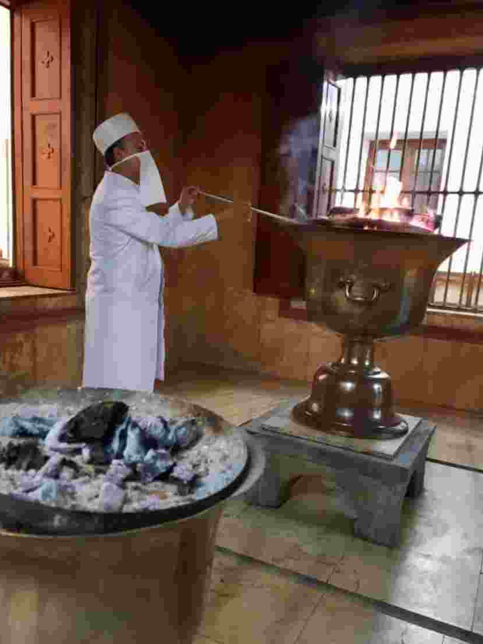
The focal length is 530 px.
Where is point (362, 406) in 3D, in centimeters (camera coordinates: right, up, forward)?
(54, -38, 234)

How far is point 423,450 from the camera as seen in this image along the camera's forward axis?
2.47 meters

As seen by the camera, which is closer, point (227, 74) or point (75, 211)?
point (75, 211)

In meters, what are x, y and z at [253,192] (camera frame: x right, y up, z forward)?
(0.11, 1.15, 4.75)

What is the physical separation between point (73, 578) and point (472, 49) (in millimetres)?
4618

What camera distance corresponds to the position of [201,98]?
16.1ft

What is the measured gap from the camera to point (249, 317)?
4874 mm

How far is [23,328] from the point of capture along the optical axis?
137 inches

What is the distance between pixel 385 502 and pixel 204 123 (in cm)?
392

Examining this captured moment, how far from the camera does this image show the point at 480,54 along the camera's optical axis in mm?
4155

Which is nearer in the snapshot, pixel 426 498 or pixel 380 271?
pixel 380 271

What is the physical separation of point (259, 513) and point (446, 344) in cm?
255

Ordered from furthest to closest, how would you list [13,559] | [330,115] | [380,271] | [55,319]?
[330,115]
[55,319]
[380,271]
[13,559]

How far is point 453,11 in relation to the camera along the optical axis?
3802 millimetres

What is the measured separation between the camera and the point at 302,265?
445 cm

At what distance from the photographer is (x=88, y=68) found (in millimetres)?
3708

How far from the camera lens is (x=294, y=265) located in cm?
444

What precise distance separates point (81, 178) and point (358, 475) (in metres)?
2.81

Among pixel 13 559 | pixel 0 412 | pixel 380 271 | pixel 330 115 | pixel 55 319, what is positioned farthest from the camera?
pixel 330 115

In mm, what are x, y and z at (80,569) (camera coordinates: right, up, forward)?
(-240, -369, 764)

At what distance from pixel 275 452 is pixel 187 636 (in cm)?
136

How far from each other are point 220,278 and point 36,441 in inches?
157

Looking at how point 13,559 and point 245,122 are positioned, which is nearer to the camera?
point 13,559
